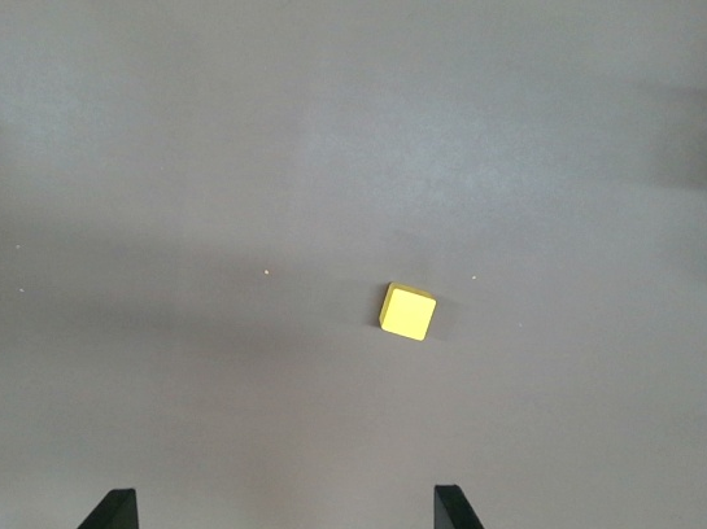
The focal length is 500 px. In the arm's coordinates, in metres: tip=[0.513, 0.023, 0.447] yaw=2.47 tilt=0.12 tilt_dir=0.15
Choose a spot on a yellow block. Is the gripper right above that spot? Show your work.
Yellow block: at (407, 307)
Going straight down, the gripper lands at: (338, 286)
Offset right in the picture ≈ 0.080 m
Offset up in the picture ≈ -0.017 m
Picture right, in the arm's axes = (cos(yaw), sin(yaw)) = (cos(2.47), sin(2.47)) = (-0.783, 0.622)
Picture up, in the arm's axes = (-sin(yaw), cos(yaw)) = (-0.622, -0.783)
Move = offset right × picture right + offset up × picture up = 0.080 × (-0.783, 0.622) + (-0.017) × (-0.622, -0.783) = (-0.052, 0.063) m
New position = tip + move = (0.513, 0.023) + (-0.052, 0.063) = (0.461, 0.086) m
Length of the move = √((-0.052)² + 0.063²) = 0.082 m
Lined up (within 0.02 m)? 0.082 ≥ 0.02, so no
